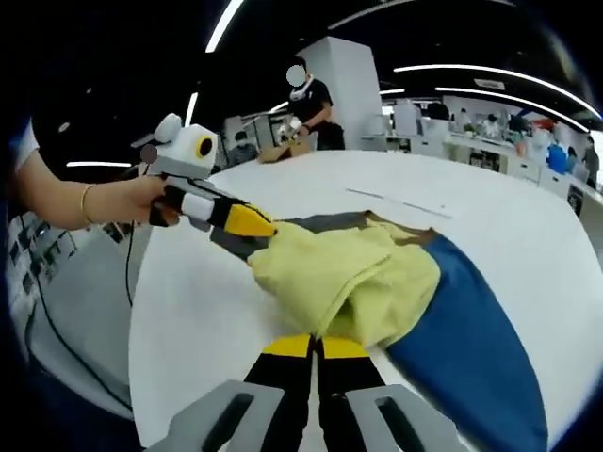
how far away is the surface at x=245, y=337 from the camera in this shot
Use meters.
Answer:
approximately 0.189m
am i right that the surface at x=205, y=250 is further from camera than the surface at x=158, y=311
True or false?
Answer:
true
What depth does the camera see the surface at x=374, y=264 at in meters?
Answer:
approximately 0.136m
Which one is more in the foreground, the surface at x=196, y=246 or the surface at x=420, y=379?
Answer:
the surface at x=420, y=379
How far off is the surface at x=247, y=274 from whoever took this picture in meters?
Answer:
approximately 0.281m
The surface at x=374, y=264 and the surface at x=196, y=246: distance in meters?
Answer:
approximately 0.403m
